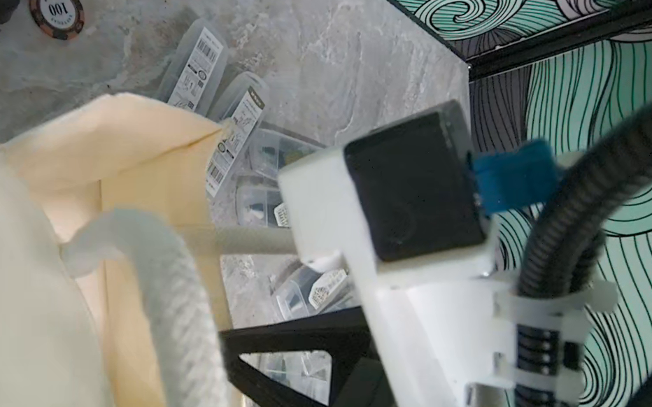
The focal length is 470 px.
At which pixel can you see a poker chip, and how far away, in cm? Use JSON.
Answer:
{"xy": [54, 10], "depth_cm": 31.0}

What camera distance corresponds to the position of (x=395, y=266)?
12.3cm

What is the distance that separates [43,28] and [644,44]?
87.1 centimetres

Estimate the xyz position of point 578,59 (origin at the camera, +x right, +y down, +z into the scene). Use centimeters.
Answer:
(39.7, -22.1, 88.7)

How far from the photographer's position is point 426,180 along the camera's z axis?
4.65 inches

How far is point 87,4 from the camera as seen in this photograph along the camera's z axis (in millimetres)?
335

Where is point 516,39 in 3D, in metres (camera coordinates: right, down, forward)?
(0.309, -0.261, 0.898)

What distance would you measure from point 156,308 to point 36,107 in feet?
0.91

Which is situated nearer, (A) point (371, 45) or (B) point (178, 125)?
(B) point (178, 125)

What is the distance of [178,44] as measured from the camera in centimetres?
40.7

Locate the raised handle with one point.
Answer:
[183, 329]

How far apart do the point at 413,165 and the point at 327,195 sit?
22 millimetres

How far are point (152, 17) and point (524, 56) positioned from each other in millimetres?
722

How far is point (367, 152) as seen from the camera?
12.1 cm

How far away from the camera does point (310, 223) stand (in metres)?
0.13

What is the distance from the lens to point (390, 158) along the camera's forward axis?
12.0 cm

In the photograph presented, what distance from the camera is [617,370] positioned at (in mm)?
795

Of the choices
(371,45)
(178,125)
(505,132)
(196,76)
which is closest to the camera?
(178,125)
